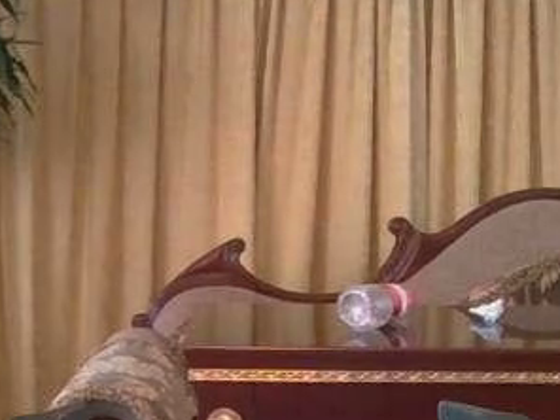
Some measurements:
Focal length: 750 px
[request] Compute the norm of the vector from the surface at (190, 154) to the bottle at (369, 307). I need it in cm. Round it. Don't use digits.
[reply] two hundred thirteen centimetres
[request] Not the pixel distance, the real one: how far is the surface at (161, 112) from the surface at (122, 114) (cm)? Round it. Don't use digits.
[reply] sixteen centimetres
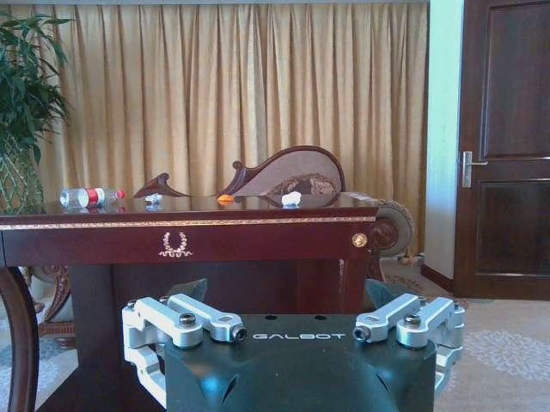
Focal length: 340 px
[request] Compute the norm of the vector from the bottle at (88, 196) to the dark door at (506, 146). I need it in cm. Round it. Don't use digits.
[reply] two hundred forty centimetres
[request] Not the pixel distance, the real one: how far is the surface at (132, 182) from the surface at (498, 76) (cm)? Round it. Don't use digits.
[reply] two hundred ninety-five centimetres
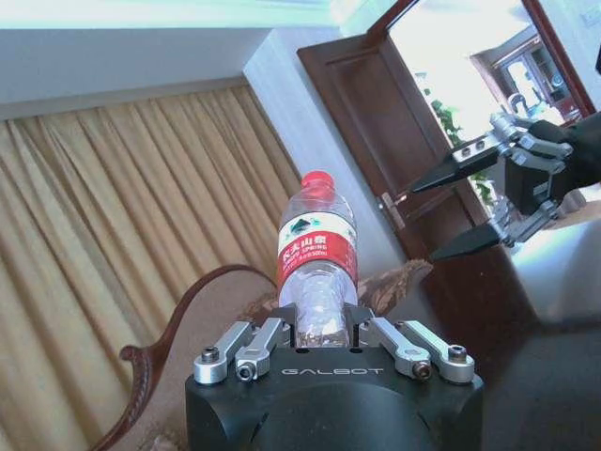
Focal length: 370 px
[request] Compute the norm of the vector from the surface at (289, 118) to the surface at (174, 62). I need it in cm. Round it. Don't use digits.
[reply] seventy-nine centimetres
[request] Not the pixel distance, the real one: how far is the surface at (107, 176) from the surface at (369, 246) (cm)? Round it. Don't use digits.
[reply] one hundred seventy-three centimetres
